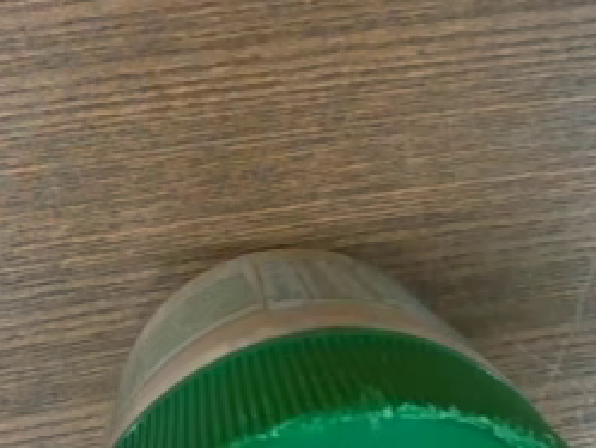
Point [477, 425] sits 7 cm from the camera.
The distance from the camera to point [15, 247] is 15 cm.
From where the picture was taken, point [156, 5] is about 15 cm away.
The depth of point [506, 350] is 16 cm.
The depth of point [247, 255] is 15 cm.
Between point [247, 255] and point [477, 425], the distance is 8 cm.
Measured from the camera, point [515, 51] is 15 cm away.
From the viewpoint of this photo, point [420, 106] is 15 cm away.
